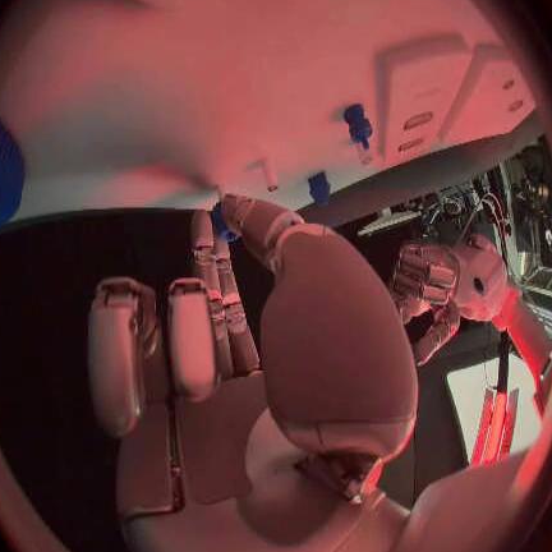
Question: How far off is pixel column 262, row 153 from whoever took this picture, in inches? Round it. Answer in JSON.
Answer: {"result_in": 4}

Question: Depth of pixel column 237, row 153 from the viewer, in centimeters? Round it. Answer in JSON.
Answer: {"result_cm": 10}

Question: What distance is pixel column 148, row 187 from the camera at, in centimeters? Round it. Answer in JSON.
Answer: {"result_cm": 9}

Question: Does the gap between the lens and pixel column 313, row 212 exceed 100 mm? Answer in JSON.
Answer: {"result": true}

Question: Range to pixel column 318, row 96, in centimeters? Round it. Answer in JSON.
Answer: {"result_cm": 7}

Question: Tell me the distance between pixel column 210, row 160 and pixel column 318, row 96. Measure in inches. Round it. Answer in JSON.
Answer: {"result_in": 3}

